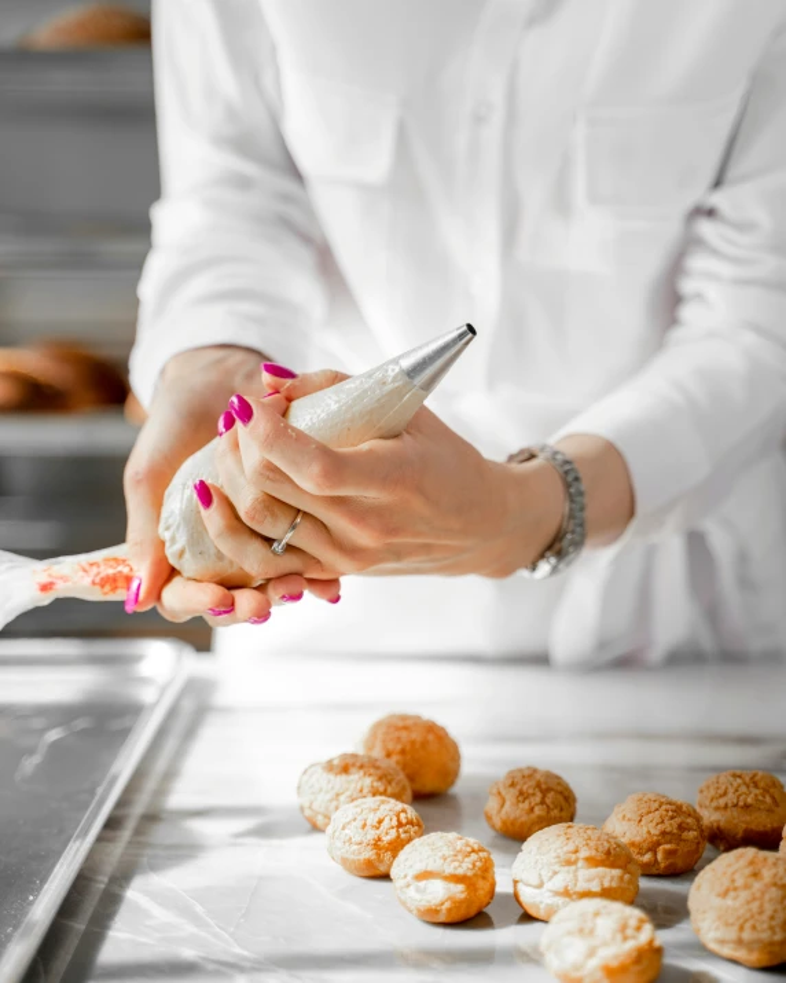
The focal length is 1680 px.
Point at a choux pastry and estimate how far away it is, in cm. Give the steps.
Location: (572, 869)
Opposite edges: (513, 876), (635, 862)
Size in pixels = √((635 − 513)² + (876 − 862)²) = 123 px
True size ≈ 5.1 cm
Distance from the camera = focal length × true size ÷ size in pixels = 1680 × 5.1 ÷ 123 = 69.7 cm
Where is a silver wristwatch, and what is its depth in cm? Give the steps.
Location: (569, 518)
Opposite edges: (554, 447), (561, 569)
Size in pixels = √((561 − 554)² + (569 − 447)²) = 122 px
True size ≈ 6.1 cm
Distance from the camera = focal length × true size ÷ size in pixels = 1680 × 6.1 ÷ 122 = 84.0 cm
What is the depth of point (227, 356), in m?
0.883
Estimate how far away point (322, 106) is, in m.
0.920
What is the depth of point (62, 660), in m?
0.948
